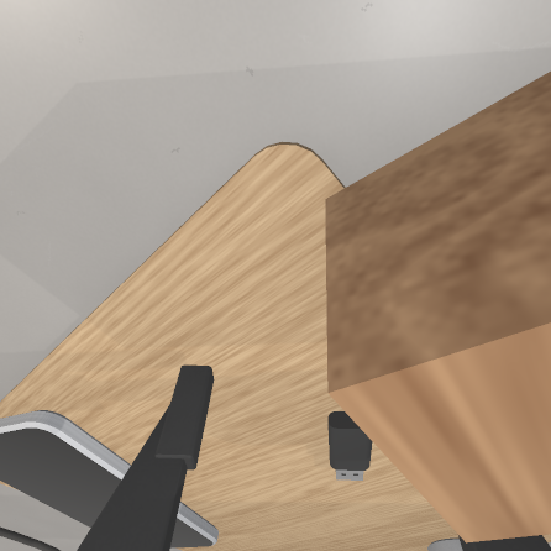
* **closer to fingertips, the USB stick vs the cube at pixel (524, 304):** the USB stick
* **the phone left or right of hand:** left
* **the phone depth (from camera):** 6.6 inches
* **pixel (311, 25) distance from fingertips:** 3.6 inches
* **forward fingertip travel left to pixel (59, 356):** 0.4 inches
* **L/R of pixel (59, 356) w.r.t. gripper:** left
